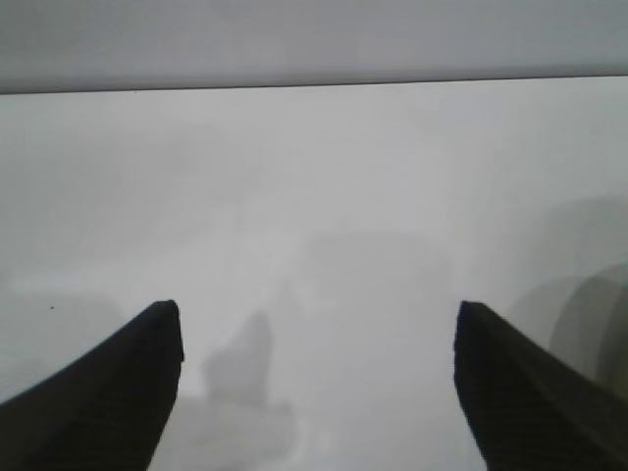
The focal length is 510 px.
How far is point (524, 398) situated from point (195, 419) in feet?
0.661

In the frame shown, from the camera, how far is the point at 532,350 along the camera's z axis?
9.7cm

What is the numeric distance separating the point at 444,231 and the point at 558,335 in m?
0.106

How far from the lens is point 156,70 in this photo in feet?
0.978

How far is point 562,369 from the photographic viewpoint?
0.298 feet

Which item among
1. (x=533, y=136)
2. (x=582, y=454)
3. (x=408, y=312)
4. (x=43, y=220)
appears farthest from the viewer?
(x=533, y=136)

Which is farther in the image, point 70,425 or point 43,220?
point 43,220

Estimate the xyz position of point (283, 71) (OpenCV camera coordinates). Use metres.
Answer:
(-0.025, -0.099, 0.333)

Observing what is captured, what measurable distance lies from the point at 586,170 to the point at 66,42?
377mm

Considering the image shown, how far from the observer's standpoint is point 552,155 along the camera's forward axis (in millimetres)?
402

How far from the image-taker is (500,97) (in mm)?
403

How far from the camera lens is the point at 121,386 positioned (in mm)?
89

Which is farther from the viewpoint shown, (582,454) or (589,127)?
(589,127)

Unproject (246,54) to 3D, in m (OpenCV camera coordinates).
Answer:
(-0.045, -0.102, 0.309)

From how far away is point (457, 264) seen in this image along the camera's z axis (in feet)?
1.104

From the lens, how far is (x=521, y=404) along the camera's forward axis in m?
0.090

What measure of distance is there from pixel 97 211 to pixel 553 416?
246 mm

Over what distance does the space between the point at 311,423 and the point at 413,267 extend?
114 mm

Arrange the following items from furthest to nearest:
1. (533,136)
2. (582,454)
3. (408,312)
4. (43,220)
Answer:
(533,136)
(408,312)
(43,220)
(582,454)

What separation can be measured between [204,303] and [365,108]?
17.4 cm

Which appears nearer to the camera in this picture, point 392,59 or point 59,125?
point 59,125

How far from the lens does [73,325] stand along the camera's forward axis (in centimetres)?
24.7

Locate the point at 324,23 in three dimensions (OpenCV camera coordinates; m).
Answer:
(0.002, -0.118, 0.302)
